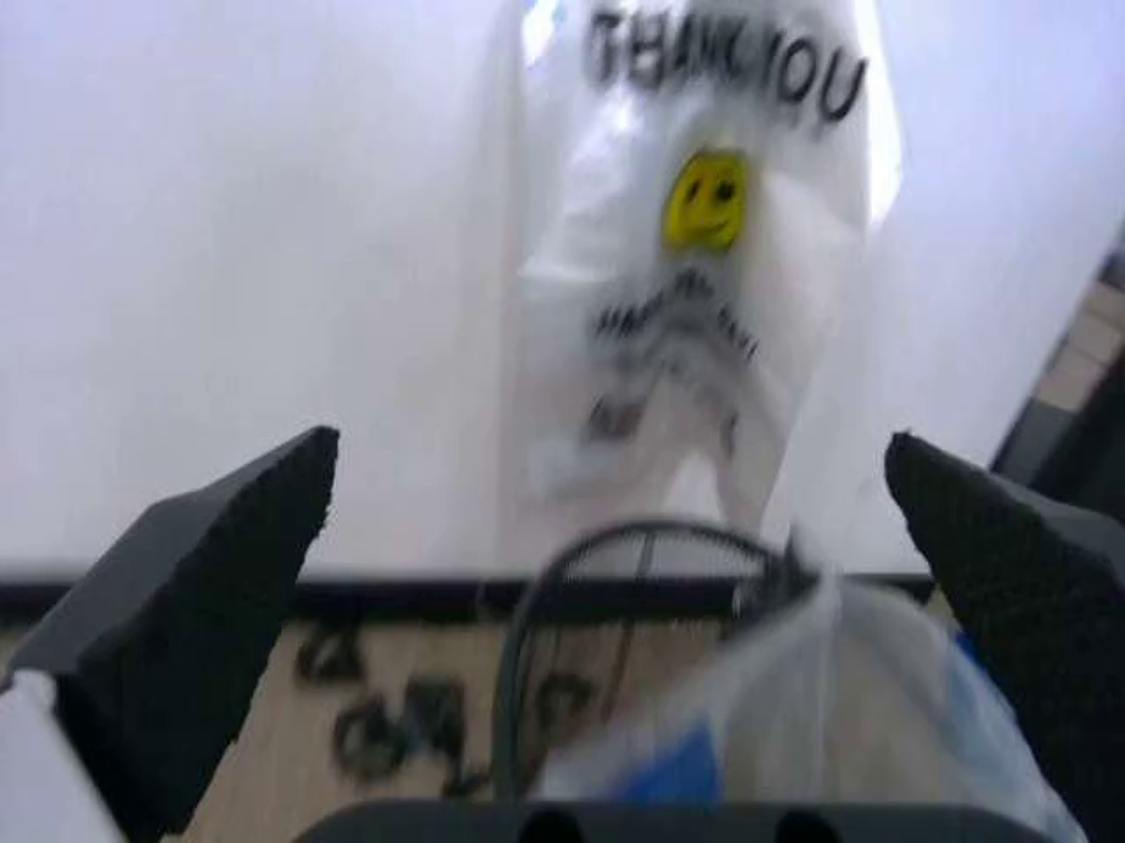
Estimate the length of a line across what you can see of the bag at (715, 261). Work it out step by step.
True size ≈ 21.7 cm
Endpoints: (518, 260), (859, 263)
Apparent size = sqrt((859 - 518)^2 + (263 - 260)^2) = 341 px
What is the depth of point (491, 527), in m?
0.558
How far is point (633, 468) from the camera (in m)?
0.507
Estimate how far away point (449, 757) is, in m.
0.508
